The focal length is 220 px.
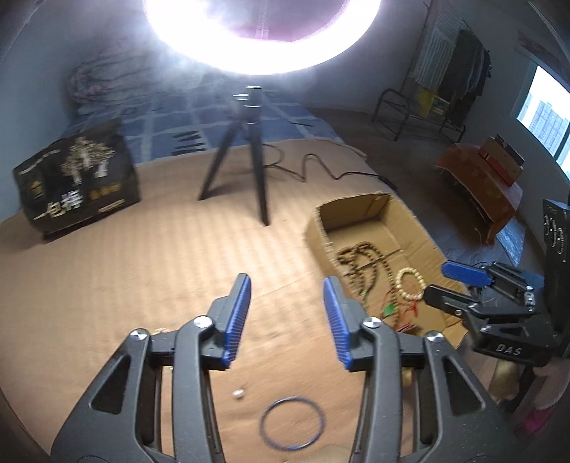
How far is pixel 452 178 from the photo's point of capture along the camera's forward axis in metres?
1.245

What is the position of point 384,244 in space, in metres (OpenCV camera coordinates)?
(0.166, 0.034, 0.341)

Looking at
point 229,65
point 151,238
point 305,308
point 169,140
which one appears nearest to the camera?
point 229,65

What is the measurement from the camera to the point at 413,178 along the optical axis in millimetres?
1214

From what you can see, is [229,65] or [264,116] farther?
[264,116]

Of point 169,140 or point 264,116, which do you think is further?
point 264,116

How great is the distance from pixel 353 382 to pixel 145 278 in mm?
294

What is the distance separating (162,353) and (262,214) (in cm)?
28.1

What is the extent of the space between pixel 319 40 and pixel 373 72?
193.3 cm

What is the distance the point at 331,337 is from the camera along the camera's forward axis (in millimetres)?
239

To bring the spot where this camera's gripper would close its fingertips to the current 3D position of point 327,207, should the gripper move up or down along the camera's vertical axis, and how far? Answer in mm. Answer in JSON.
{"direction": "up", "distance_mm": 59}

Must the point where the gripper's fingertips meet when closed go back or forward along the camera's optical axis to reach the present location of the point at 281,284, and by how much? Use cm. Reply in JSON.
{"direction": "forward", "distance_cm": 14.7}

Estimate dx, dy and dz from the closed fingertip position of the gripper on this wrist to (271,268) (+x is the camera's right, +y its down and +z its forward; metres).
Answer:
(-0.018, 0.024, 0.161)

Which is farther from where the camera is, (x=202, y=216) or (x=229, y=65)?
(x=202, y=216)

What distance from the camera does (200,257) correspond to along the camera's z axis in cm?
28.1

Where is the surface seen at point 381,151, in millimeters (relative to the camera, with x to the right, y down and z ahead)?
(656, -506, 1352)

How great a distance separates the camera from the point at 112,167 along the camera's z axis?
252 millimetres

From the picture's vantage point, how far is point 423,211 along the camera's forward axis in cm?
101.0

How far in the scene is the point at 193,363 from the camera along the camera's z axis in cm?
5.5

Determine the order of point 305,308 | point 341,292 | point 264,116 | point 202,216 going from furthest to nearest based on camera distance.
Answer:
1. point 264,116
2. point 202,216
3. point 305,308
4. point 341,292

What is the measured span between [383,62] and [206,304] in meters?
2.225

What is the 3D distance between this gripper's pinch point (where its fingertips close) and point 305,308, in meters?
0.149

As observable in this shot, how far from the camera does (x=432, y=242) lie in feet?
0.949

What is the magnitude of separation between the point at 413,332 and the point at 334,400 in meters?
0.139

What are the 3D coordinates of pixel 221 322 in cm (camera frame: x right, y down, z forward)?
(-2.6, 3.9, 7.9)

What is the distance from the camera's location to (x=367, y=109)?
6.057 feet

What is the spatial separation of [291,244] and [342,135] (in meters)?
1.304
